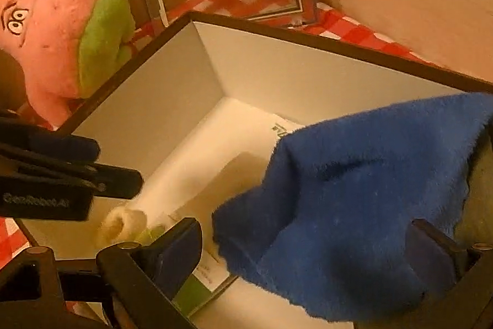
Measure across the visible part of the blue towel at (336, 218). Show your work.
True span ≈ 14.8 cm
Endpoints: (293, 303), (396, 104)
Span in pixels = sqrt((396 - 293)^2 + (303 - 104)^2) = 224 px
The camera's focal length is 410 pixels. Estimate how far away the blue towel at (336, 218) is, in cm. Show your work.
Depth = focal length * true span / span in pixels = 410 * 14.8 / 224 = 27.1 cm
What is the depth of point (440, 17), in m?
0.397
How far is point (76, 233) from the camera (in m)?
0.307
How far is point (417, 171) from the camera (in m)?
0.235
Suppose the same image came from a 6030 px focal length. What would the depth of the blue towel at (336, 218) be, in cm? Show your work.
Depth = focal length * true span / span in pixels = 6030 * 14.8 / 224 = 398.4 cm
